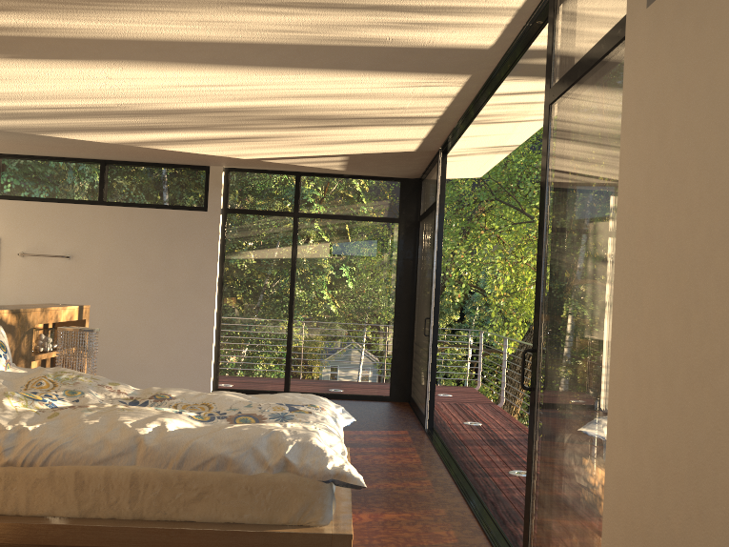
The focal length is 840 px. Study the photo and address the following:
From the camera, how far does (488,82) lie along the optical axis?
5.00m

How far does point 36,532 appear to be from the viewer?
10.4 ft

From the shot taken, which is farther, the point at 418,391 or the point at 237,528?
the point at 418,391

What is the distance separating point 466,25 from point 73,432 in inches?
96.1

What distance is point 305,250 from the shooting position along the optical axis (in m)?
9.33

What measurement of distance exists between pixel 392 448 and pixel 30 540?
3639mm

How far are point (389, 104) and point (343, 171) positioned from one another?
9.81 feet

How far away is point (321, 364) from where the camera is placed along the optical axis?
931 centimetres

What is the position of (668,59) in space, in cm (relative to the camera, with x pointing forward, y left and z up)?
(202, -74, 52)

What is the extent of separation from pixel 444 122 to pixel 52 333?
127 inches

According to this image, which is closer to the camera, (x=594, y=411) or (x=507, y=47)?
(x=594, y=411)

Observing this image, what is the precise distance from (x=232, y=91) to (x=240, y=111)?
51 centimetres

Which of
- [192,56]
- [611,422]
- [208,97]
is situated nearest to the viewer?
[611,422]

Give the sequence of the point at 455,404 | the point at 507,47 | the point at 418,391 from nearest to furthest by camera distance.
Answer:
the point at 507,47 → the point at 418,391 → the point at 455,404

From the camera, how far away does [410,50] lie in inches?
165

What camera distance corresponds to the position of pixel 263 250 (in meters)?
9.32

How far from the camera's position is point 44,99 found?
4.47 metres

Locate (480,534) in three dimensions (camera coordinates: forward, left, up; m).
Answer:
(4.24, -0.59, -1.32)

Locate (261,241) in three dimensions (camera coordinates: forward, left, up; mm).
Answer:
(9323, 1129, 351)

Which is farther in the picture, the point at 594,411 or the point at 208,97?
the point at 208,97

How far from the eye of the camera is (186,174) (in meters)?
9.29

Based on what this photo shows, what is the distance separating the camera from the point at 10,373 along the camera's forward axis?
14.9 feet

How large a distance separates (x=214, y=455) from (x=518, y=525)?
1.87 metres
